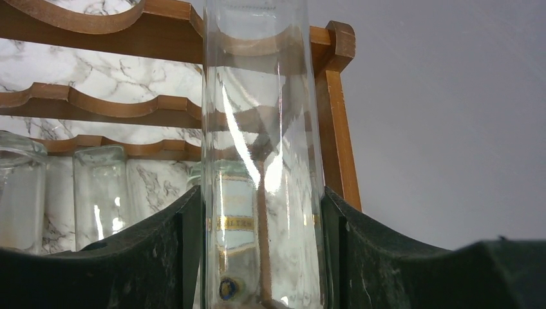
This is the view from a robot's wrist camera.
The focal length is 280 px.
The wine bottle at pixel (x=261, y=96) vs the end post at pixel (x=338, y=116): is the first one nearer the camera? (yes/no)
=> Yes.
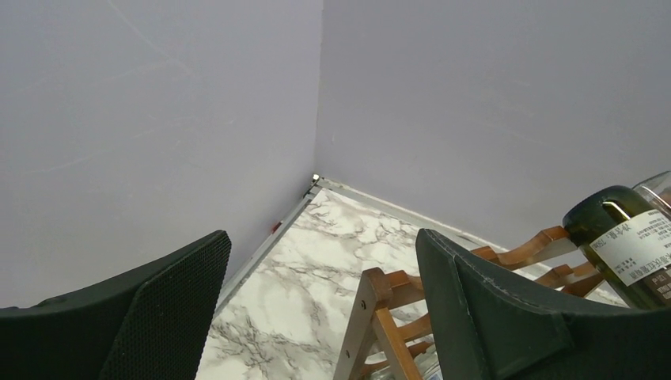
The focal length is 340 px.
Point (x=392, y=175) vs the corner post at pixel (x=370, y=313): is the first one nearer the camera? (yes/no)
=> No.
